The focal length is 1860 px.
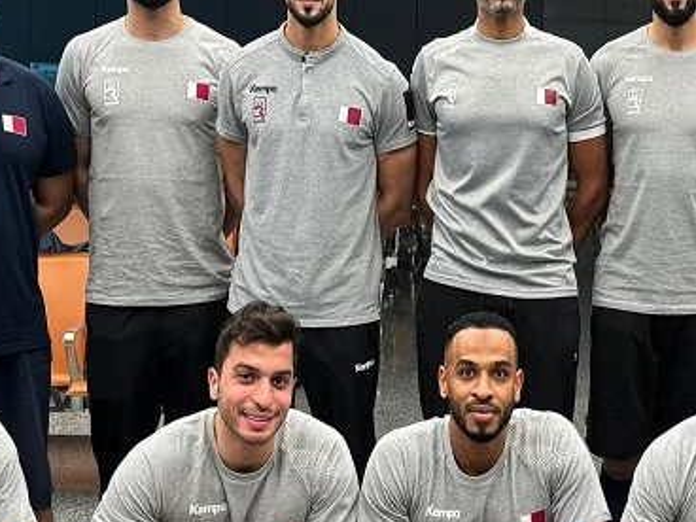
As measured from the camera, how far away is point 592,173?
4.72 m

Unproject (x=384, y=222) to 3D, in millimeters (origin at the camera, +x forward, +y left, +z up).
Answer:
(4787, -96, 99)

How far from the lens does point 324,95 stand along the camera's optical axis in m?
4.58

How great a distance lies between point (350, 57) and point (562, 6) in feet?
67.4

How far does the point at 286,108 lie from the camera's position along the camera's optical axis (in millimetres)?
4555

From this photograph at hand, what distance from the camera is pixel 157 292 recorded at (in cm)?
471

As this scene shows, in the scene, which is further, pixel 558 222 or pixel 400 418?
pixel 400 418

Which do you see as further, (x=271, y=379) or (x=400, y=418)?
(x=400, y=418)

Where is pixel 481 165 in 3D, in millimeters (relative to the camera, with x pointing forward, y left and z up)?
(4547, -325, 233)

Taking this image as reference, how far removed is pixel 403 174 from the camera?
185 inches

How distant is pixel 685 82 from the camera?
4.59 m

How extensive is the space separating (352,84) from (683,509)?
149cm

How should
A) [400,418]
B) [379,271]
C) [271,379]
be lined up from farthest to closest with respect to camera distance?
[400,418] > [379,271] > [271,379]

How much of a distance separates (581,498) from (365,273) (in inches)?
40.3

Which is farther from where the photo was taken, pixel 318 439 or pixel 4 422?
pixel 4 422

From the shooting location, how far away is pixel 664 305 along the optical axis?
15.1 ft

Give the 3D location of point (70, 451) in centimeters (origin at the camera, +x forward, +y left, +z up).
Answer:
(812, 117, -81)

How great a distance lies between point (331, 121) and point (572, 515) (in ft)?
4.17

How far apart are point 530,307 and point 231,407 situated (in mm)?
1086

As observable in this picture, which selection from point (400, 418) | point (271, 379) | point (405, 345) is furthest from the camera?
point (405, 345)

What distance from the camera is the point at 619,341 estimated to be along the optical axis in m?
4.63

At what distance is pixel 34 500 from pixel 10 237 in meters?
0.65

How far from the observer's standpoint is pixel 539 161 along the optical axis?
14.9 ft
